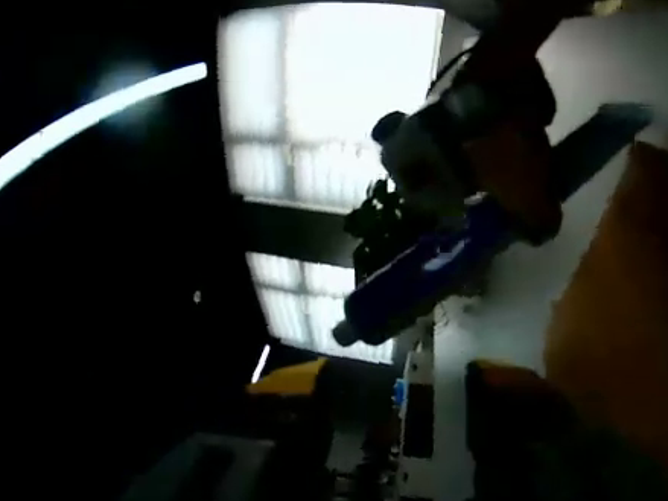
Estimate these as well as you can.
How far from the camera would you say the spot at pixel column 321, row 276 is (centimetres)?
~354.6 cm.
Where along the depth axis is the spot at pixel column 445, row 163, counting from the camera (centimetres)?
~19.7 cm.
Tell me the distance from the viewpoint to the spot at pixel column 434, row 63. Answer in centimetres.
~196.8 cm.
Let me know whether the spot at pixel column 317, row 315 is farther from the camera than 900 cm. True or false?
False.
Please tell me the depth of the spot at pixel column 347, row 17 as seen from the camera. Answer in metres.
~1.922 m.
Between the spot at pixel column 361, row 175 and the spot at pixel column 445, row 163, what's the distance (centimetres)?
~259.4 cm.
